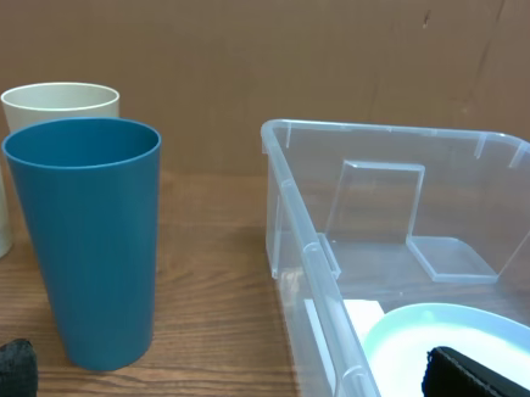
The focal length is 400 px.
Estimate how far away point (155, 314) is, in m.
0.345
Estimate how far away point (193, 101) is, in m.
0.568
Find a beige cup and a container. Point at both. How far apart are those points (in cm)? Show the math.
Beige cup: at (31, 110), depth ≈ 28.2 cm
Container: at (416, 211), depth ≈ 45.9 cm
Difference across the image ≈ 36.4 cm
Depth difference = 45.9 − 28.2 = 17.7 cm
Straight-line distance = √(difference across the image² + depth difference²) = √(36.4² + 17.7²) = 40.5 cm
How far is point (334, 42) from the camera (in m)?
0.533
